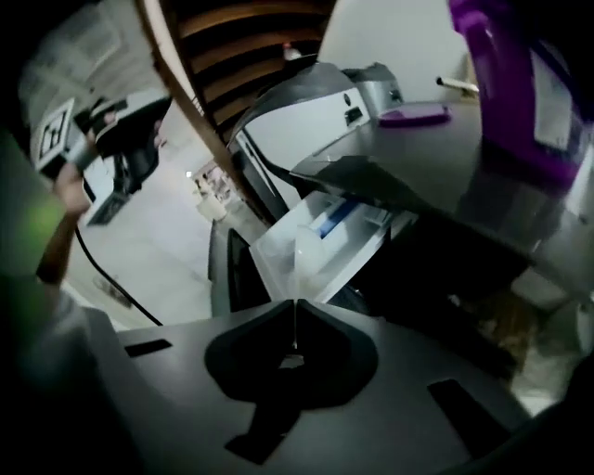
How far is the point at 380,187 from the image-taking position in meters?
0.104

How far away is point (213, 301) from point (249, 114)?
2060mm

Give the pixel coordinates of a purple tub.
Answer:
(520, 94)

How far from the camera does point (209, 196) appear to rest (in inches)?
131.57

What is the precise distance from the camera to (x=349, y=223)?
0.166 metres

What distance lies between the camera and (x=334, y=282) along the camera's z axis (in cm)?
11.9

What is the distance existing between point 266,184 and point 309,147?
0.308 m

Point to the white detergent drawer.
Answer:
[319,236]

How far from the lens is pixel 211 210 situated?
3.528 meters

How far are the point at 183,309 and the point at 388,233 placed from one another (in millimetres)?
1830

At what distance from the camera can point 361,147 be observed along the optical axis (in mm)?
179

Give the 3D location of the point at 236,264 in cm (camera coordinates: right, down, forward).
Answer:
(-7.7, 4.1, 16.8)

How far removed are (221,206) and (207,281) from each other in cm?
245.2

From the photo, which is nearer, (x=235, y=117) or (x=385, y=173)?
(x=385, y=173)

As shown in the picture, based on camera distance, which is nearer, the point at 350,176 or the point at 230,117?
the point at 350,176

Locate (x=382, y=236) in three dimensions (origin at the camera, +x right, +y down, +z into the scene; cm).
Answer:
(8.1, 0.3, 12.1)

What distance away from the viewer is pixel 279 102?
0.324 m

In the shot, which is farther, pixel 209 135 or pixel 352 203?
pixel 209 135

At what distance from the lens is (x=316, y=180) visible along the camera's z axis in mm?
169
